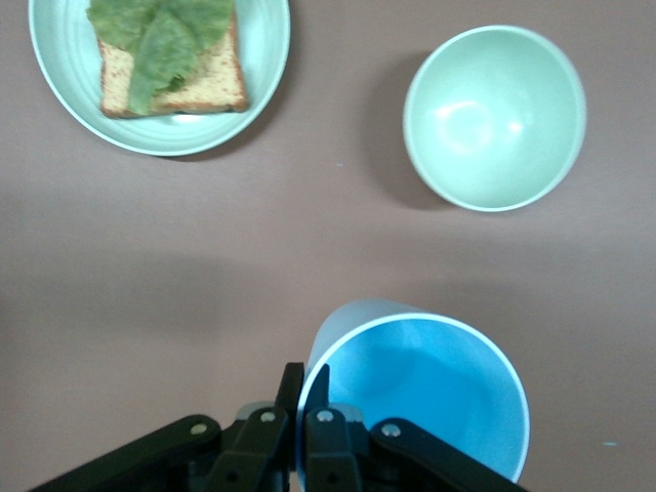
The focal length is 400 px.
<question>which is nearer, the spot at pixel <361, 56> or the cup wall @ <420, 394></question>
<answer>The cup wall @ <420, 394></answer>
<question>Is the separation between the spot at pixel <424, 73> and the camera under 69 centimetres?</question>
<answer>Yes</answer>
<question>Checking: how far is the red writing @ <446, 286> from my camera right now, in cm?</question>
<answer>Not visible</answer>
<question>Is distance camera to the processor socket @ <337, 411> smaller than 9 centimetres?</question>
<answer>No processor socket in this image</answer>
